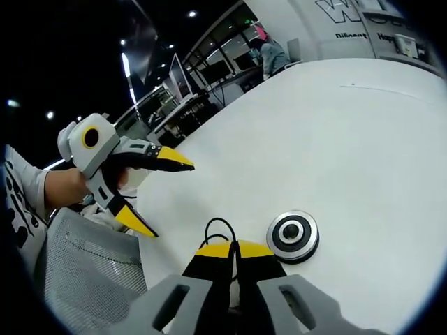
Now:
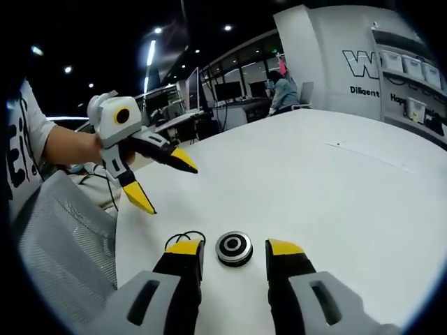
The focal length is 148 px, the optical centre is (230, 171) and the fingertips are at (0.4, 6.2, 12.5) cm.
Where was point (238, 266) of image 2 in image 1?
[301, 262]
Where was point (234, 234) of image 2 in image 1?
[289, 215]
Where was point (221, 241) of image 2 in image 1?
[272, 230]
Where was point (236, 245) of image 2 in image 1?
[296, 233]
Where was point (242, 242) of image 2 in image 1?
[305, 228]
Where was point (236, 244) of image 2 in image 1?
[296, 232]
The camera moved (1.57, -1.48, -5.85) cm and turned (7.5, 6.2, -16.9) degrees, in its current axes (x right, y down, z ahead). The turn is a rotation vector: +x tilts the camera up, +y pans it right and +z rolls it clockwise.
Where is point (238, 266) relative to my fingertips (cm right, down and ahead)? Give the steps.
Same point in image 1: (301, 262)
Lens distortion: too large to triangulate
Depth ≈ 14.3 cm
Right of the camera ≈ 0.9 cm
Down from the camera ≈ 10.9 cm
From the fingertips = (right, down, depth) − fingertips = (0.9, 10.9, 14.3) − (0.4, 6.2, 12.5) = (0.5, 4.7, 1.8) cm
Would the fingertips close on that exact spot? no
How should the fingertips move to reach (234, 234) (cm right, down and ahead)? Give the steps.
Same point in image 1: (289, 215)
Lens distortion: too large to triangulate
Depth ≈ 16.4 cm
Right of the camera ≈ 0.4 cm
Down from the camera ≈ 7.4 cm
From the fingertips = (right, down, depth) − fingertips = (0.4, 7.4, 16.4) − (0.4, 6.2, 12.5) = (0.0, 1.2, 3.9) cm
Would the fingertips close on that exact spot? no
